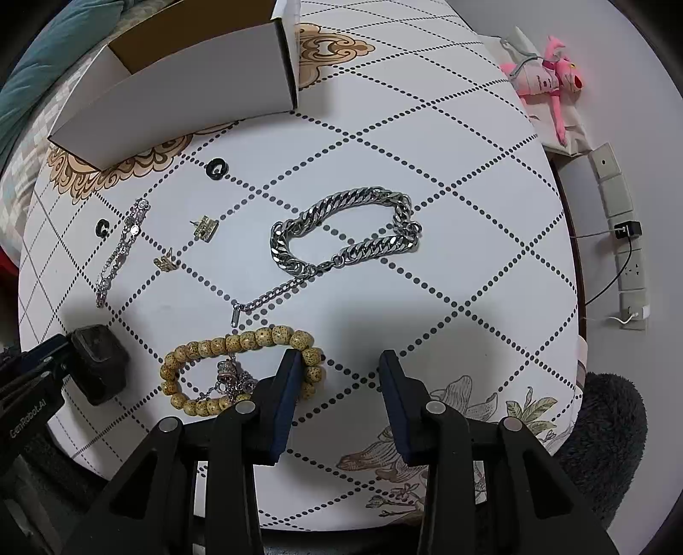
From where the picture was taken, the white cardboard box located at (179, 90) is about 4 inches away.
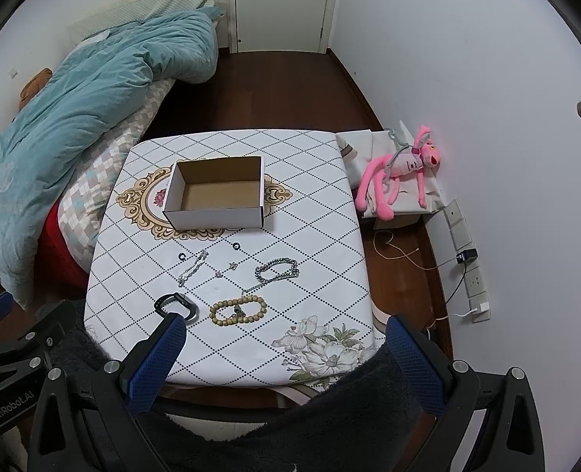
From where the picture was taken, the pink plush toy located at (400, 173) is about 34 inches away.
